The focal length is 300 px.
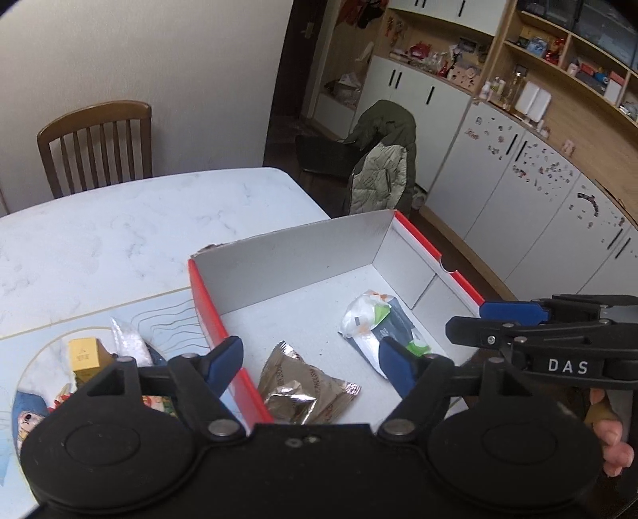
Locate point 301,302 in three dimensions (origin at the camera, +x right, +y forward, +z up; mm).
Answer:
(-15, 391, -39)

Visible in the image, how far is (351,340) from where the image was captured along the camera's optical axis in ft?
1.183

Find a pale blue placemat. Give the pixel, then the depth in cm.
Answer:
(159,315), 33.0 cm

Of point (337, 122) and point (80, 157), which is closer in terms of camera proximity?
point (80, 157)

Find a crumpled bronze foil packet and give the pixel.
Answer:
(302,393)

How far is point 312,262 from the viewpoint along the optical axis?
38.1 centimetres

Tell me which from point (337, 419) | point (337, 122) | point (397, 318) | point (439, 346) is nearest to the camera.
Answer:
point (337, 419)

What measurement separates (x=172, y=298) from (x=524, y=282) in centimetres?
187.4

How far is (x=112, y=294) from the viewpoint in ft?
1.077

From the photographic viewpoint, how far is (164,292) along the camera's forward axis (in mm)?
353

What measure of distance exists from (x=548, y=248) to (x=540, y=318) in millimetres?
1667

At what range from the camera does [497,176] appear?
1.491m

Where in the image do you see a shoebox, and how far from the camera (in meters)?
(217,327), 0.223 meters

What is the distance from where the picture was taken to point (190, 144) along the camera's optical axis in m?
1.129

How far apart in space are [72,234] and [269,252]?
0.360 metres

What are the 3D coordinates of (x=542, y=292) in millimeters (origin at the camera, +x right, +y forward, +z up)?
(1380, 1390, -123)

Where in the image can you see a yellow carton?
[85,355]

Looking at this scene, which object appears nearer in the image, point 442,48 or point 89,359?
point 89,359

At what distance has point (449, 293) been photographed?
1.153ft

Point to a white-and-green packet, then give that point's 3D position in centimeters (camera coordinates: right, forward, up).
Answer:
(368, 319), at (6.7, 35.1, -5.7)

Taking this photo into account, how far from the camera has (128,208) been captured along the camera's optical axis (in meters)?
0.441

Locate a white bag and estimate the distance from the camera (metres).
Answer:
[127, 343], 0.264 metres

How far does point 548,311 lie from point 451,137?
6.334ft
